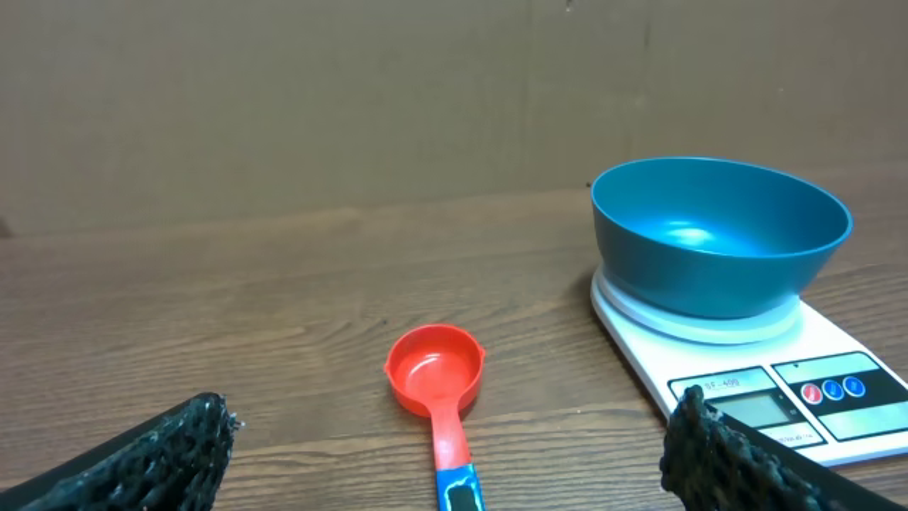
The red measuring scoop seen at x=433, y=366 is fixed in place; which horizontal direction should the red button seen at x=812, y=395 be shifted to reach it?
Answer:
left
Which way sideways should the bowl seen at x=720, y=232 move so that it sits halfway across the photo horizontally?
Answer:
left
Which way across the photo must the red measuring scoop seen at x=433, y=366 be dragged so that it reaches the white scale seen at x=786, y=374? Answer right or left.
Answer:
right
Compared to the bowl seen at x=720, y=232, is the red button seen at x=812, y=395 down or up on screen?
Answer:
down
